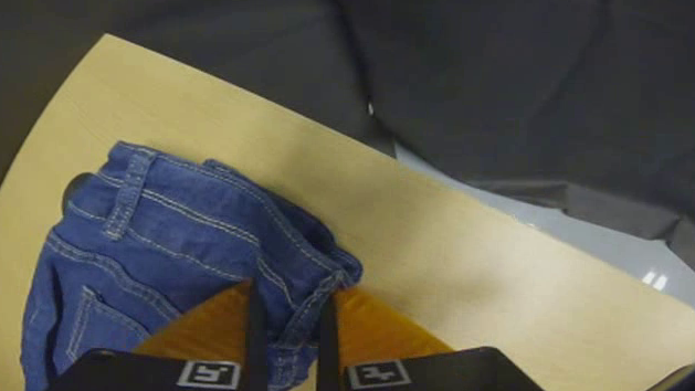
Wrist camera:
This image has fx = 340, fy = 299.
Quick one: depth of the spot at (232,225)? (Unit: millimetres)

I'd say 141 millimetres.

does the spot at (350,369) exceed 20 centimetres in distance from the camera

No

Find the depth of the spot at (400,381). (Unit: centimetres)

Approximately 7.2 centimetres.

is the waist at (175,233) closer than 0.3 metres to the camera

Yes

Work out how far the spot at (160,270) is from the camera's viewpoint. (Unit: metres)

Around 0.133 metres.

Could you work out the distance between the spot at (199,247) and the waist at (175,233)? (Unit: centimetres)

The distance is about 1.4 centimetres.

